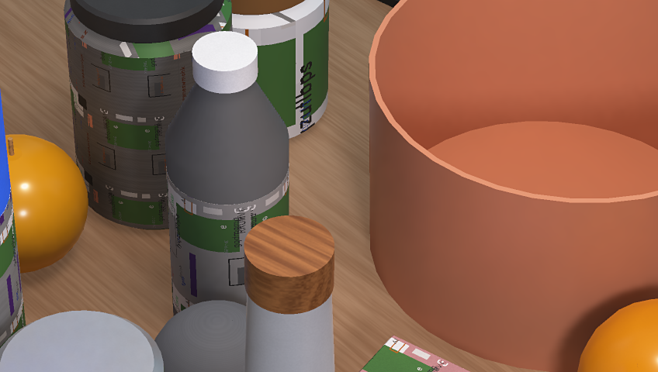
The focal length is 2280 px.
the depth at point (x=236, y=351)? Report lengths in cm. About 105.0 cm.
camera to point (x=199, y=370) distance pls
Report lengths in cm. About 104.8 cm.
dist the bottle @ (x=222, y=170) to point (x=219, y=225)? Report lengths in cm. About 3.3 cm.
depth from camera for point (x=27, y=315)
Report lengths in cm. About 115.5 cm.
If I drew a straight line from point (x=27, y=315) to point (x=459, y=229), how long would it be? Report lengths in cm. About 23.0 cm.
